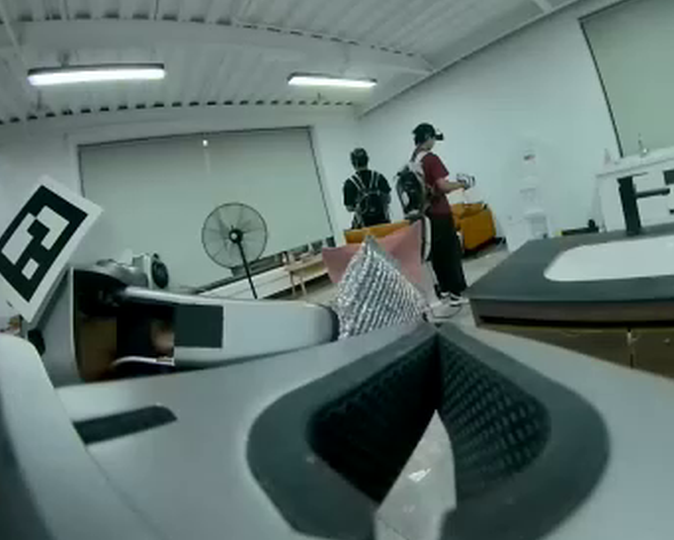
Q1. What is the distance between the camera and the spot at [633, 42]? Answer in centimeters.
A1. 142.1 centimeters

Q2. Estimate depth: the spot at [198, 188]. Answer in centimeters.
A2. 408.0 centimeters

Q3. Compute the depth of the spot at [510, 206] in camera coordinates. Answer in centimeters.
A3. 323.9 centimeters

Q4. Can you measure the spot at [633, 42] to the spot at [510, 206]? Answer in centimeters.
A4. 245.5 centimeters

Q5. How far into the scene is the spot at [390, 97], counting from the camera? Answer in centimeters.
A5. 416.6 centimeters

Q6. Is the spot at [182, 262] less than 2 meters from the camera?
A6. no

